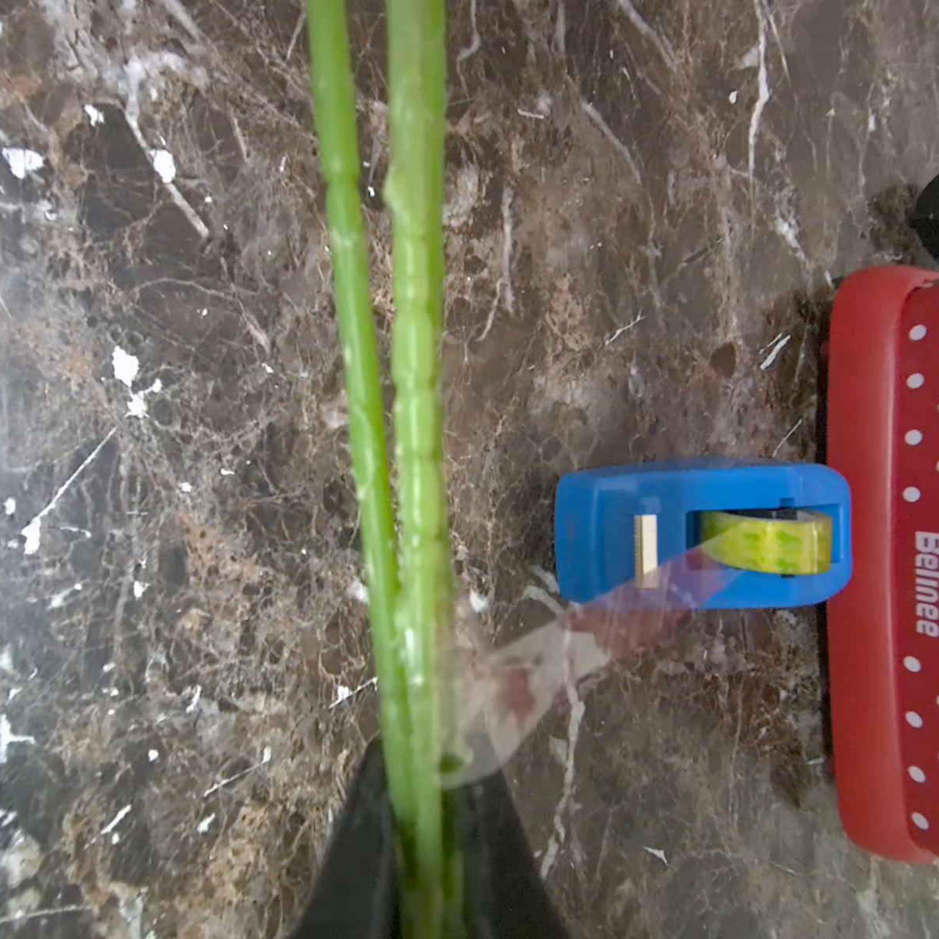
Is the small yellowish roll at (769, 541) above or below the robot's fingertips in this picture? In the picture, the small yellowish roll at (769, 541) is above the robot's fingertips.
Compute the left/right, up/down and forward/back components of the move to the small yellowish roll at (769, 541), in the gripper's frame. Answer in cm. It's 12.4 cm to the right, 2.2 cm down and 10.0 cm forward.
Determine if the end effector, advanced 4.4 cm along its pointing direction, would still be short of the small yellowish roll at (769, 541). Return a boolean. true
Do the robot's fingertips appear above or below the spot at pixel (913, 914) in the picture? In the picture, the robot's fingertips are above the spot at pixel (913, 914).
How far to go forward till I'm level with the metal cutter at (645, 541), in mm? 96 mm along the approach axis.
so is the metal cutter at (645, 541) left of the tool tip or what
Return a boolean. false
